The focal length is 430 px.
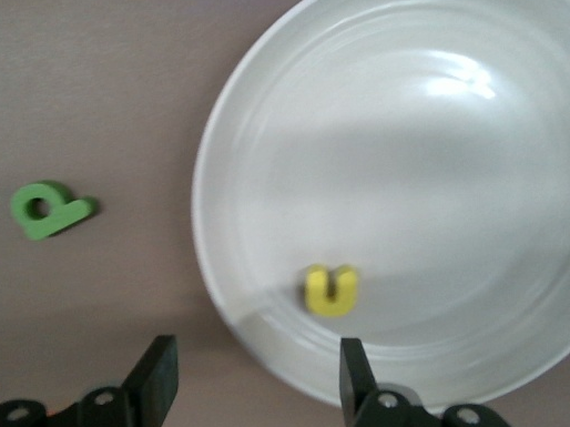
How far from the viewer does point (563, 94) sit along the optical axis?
0.18 m

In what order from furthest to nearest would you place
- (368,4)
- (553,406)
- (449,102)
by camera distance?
(553,406), (449,102), (368,4)

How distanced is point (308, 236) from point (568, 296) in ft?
0.42

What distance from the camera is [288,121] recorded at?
7.39 inches

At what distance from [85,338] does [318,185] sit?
0.461 ft

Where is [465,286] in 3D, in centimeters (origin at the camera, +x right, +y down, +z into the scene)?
(8.9, 3.6, 21.2)

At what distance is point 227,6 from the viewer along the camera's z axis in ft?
0.59

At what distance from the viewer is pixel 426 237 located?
205 mm

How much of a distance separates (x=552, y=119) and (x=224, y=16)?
15.3 cm

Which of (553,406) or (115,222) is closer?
(115,222)

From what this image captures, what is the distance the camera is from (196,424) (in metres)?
0.23

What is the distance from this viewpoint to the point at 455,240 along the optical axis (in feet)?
0.68

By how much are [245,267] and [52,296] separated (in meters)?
0.10

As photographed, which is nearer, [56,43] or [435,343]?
[56,43]

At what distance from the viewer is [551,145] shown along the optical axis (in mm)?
194

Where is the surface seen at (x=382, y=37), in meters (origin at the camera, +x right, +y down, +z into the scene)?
(0.041, -0.075, 0.179)

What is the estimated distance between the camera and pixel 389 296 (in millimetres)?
212
